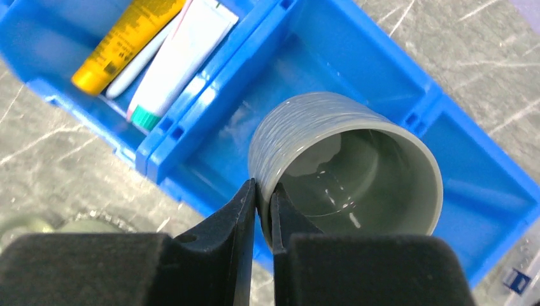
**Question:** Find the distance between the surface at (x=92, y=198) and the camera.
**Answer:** 12.9 inches

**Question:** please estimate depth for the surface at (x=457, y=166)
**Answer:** 12.2 inches

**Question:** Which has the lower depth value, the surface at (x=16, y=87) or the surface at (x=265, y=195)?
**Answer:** The surface at (x=265, y=195)

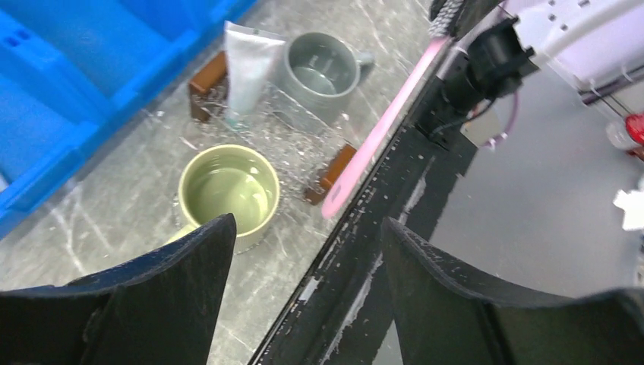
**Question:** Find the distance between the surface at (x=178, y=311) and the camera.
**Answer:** 3.6 inches

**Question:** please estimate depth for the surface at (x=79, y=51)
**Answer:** 15.0 inches

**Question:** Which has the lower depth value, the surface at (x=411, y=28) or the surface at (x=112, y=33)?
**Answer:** The surface at (x=112, y=33)

